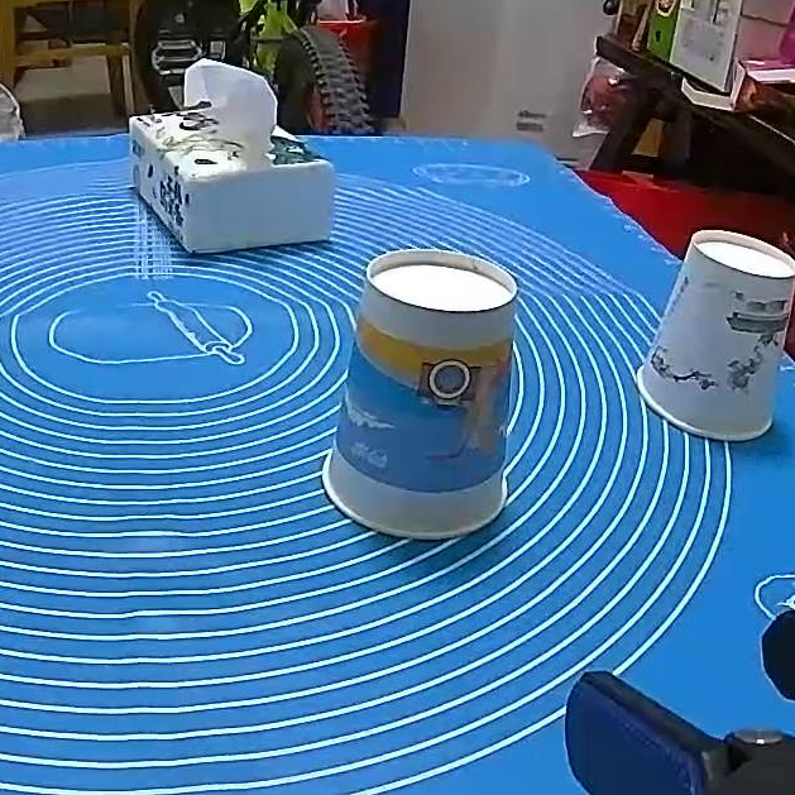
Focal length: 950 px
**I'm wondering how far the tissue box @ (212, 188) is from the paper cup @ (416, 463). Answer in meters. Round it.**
I get 0.25m.

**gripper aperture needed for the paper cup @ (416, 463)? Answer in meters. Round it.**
Close to 0.05m.

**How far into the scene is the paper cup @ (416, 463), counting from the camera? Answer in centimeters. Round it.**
Somewhere near 31cm.

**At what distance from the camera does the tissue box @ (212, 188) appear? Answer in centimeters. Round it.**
The depth is 49cm.

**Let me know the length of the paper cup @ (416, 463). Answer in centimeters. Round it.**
Probably 10cm.

